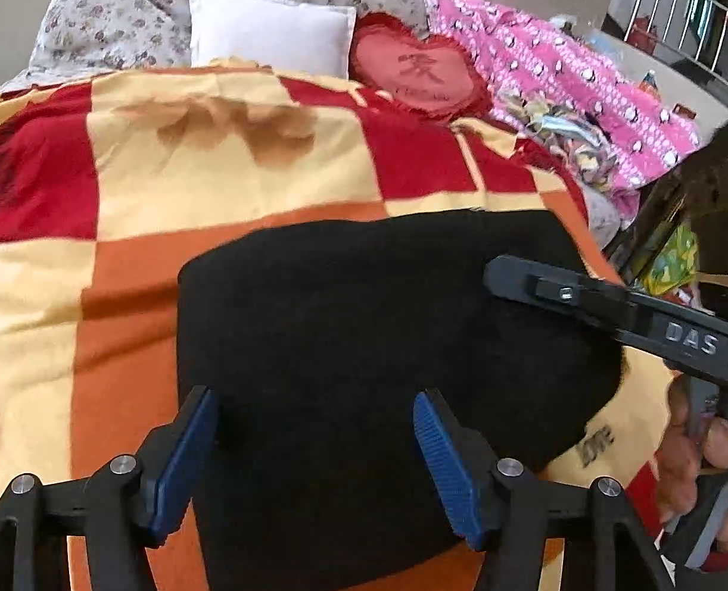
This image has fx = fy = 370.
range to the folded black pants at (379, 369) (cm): 14.0
